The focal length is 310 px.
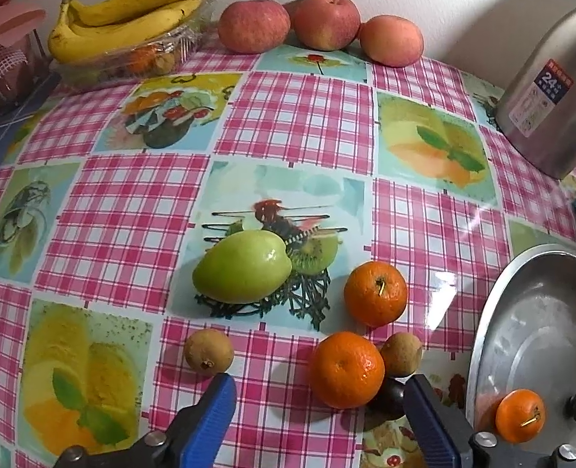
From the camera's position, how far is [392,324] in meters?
0.18

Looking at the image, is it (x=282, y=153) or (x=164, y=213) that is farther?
(x=282, y=153)

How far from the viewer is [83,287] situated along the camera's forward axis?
179 mm

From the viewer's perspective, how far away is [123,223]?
0.20m

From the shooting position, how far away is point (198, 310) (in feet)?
0.58

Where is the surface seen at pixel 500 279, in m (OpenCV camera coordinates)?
(0.132, 0.023, 0.157)

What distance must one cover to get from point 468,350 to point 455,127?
22.1 centimetres

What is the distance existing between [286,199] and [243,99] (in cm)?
12.0

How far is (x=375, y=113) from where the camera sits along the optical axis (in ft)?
0.86

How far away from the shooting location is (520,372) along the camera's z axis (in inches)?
6.27

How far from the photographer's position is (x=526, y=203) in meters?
0.23

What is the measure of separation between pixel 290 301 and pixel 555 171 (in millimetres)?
339

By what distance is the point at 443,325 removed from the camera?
0.18m

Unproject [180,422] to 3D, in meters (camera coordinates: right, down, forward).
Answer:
(-0.033, 0.053, 0.073)

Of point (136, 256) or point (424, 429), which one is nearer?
point (424, 429)

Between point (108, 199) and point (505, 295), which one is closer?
point (505, 295)

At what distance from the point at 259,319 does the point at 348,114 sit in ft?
0.63

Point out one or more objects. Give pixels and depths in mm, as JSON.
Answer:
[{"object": "dark fruit", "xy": [389, 396], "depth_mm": 136}, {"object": "green fruit", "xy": [242, 267], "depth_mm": 155}, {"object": "orange", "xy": [347, 369], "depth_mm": 132}]
